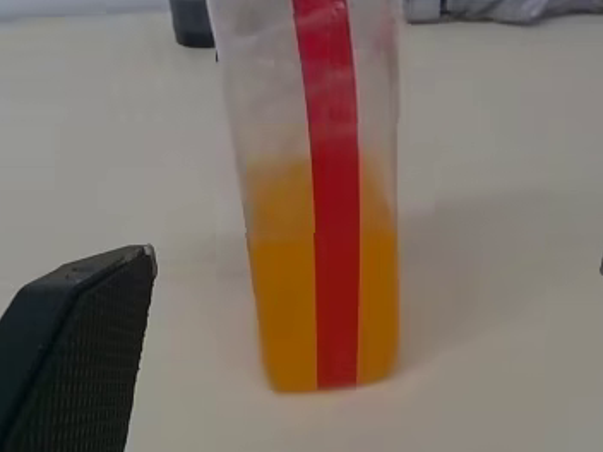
Q: I'd like the distance from the camera to pixel (357, 271). Reply in plain English.
A: It's roughly 175 millimeters from the lens.
Q: I'd like the distance from the camera to pixel (537, 21). Reply in plain English.
A: It's roughly 484 millimeters from the lens.
Q: I'd like the distance from the camera to pixel (456, 24). Reply in plain English.
A: It's roughly 491 millimeters from the lens.
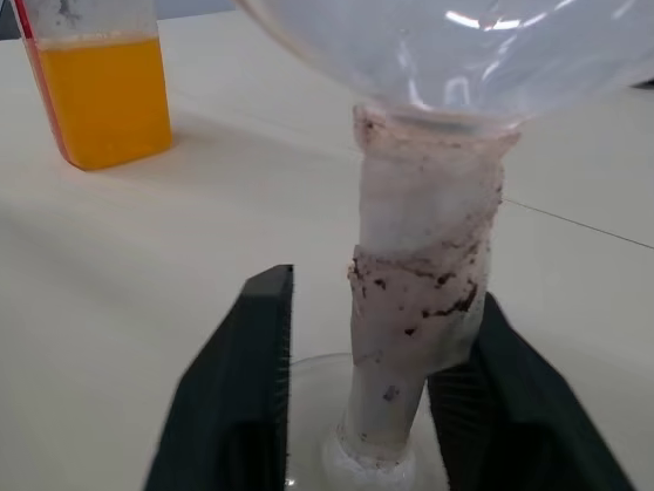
Q: I'd like the distance from the camera to pixel (1, 240). Reply in plain English.
A: It's roughly 176 millimeters from the lens.
Q: I'd like the distance from the camera to pixel (367, 391). Reply in plain English.
A: It's roughly 76 millimeters from the lens.
Q: I'd like the distance from the camera to pixel (374, 360). Reply in plain English.
A: It's roughly 71 millimeters from the lens.
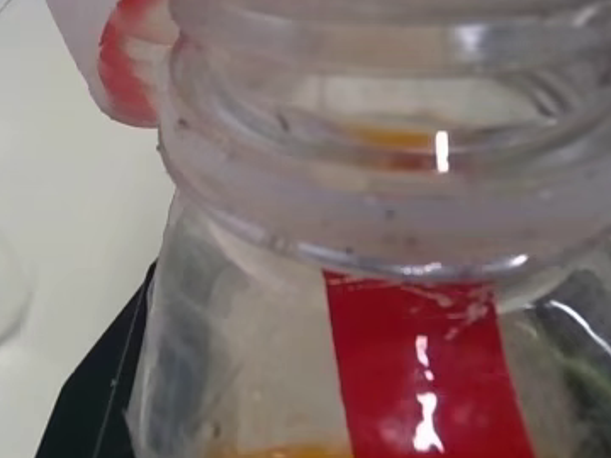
Q: I'd like the distance from the camera to pixel (43, 321). Reply in plain English.
A: It's roughly 256 millimeters from the lens.
Q: I'd like the distance from the camera to pixel (55, 443). Reply in plain English.
A: It's roughly 65 millimeters from the lens.
Q: I'd like the distance from the camera to pixel (116, 402). Reply in plain English.
A: It's roughly 69 millimeters from the lens.
